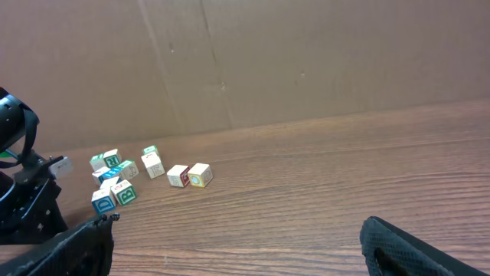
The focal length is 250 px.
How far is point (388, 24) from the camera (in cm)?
49.5
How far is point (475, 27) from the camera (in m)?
0.477
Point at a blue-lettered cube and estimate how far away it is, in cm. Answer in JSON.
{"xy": [102, 198], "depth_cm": 42.8}
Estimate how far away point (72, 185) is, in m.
0.551
